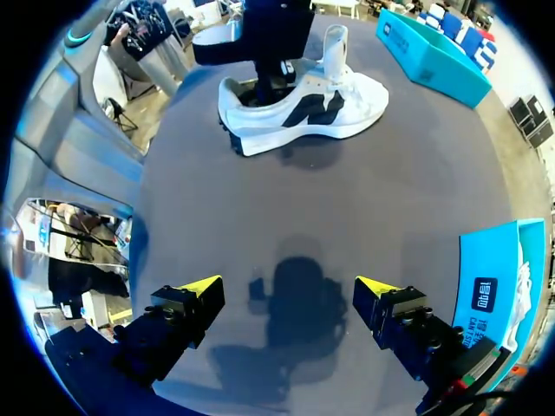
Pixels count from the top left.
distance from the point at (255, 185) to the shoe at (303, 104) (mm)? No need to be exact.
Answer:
138
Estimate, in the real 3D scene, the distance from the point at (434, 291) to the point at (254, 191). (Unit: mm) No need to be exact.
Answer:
339
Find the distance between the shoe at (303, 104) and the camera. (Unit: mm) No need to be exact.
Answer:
208
